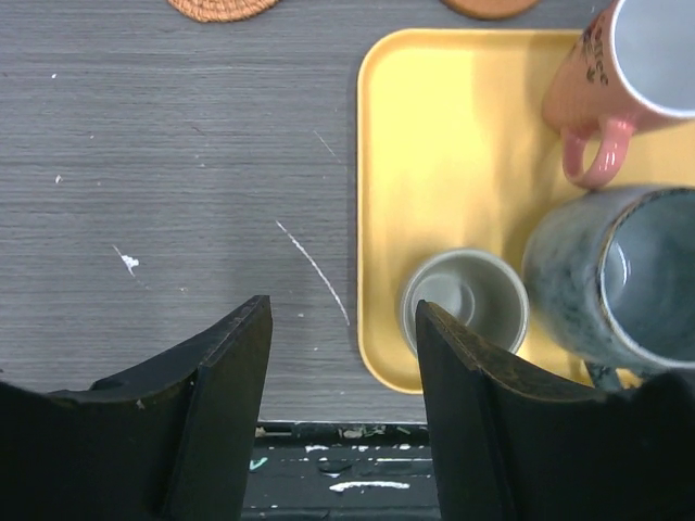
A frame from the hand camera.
[request] To approach the pink handle at (616, 132), should a gripper at the image's centre head right or left in the picture? Return JSON.
[reply] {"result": "right"}
[request] If the photo were mistakenly rotated 180 degrees and then flipped left-to-right, which side of centre would the yellow rectangular tray at (459, 168) be on, right or left? Return JSON.
[reply] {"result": "right"}
